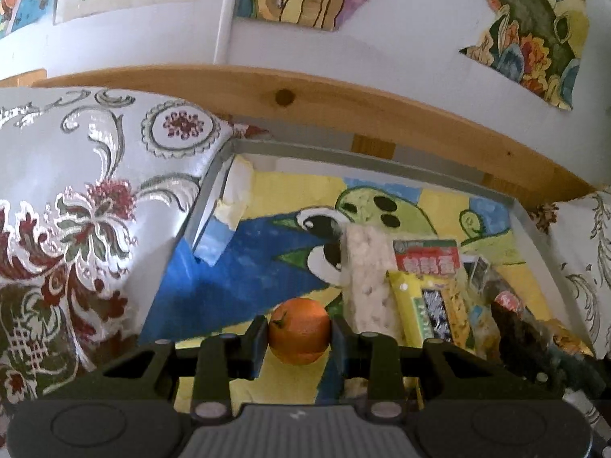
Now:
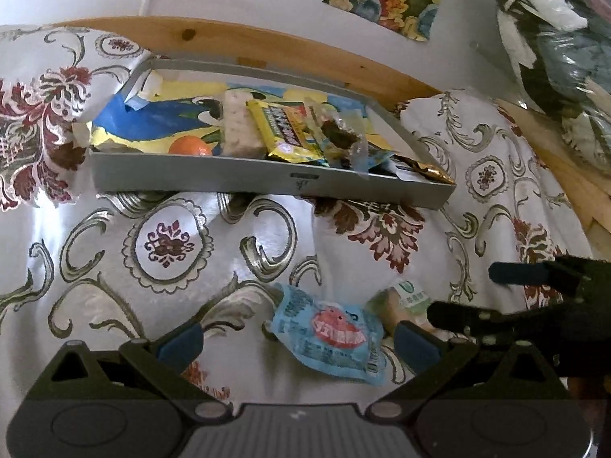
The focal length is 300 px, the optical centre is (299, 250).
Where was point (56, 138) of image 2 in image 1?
[92, 332]
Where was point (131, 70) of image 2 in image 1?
[201, 177]
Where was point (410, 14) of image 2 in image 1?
[553, 72]
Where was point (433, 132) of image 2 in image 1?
[584, 265]
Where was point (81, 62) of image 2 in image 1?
[118, 169]
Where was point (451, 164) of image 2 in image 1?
[596, 318]
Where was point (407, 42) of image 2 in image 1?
[550, 111]
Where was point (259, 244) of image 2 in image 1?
out of view
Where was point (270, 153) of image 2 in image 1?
hidden
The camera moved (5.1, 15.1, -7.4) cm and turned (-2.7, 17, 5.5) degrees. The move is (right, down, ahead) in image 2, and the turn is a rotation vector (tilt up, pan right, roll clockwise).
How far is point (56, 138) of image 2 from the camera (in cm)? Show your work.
Match in image 1: (92, 332)
Lens distortion: too large to triangulate
Depth by eye ≈ 17.8 cm
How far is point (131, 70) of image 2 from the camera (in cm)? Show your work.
Match in image 1: (201, 177)
Lens distortion: too large to triangulate
Depth by eye ≈ 25.8 cm
